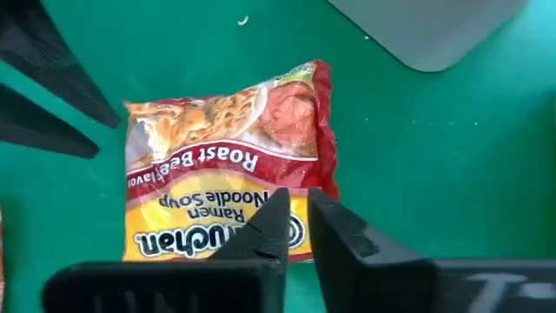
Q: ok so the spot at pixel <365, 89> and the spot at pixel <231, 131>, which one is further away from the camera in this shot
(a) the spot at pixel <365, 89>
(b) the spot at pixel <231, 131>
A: a
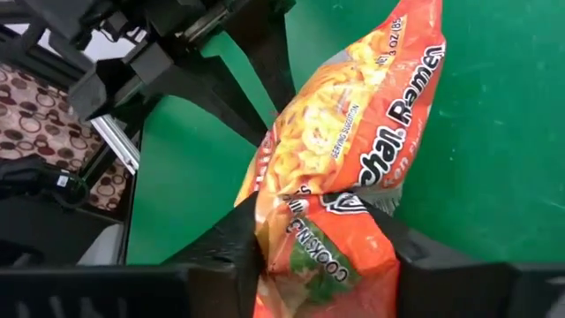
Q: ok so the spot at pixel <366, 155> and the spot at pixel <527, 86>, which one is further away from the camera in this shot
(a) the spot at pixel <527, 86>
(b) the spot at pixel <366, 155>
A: a
